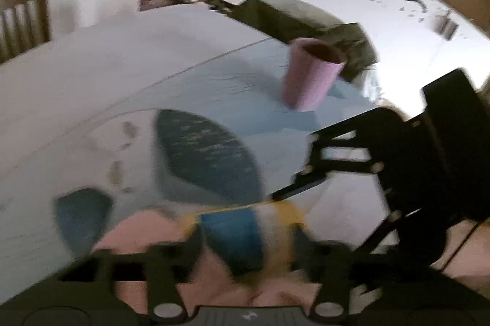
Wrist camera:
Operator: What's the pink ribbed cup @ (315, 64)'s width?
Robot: 7.4 cm
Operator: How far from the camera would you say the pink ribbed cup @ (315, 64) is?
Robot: 35.9 cm
